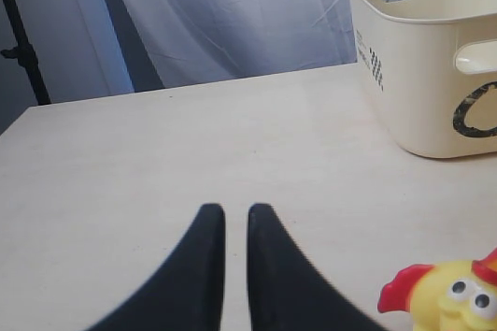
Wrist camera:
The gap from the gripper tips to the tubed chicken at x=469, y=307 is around 0.173 m.
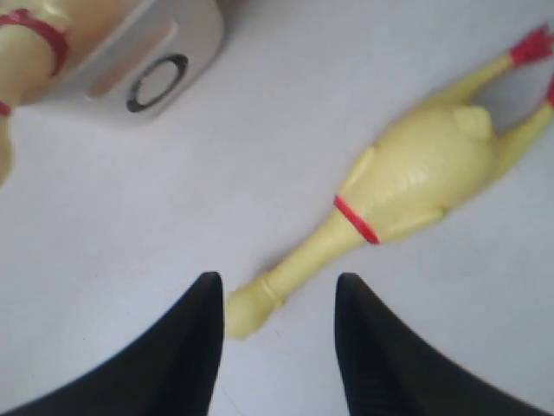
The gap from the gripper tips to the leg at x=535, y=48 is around 0.339 m.
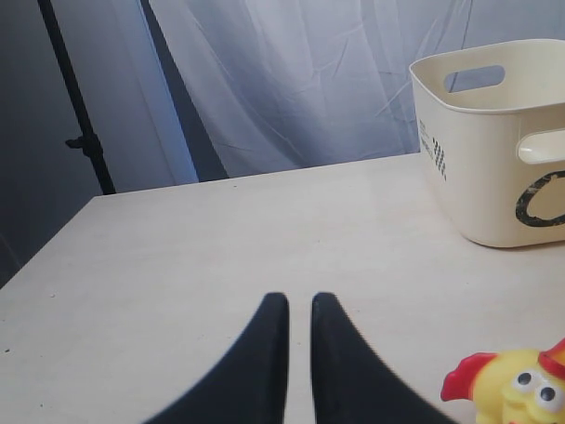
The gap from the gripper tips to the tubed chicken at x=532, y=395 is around 0.174 m.
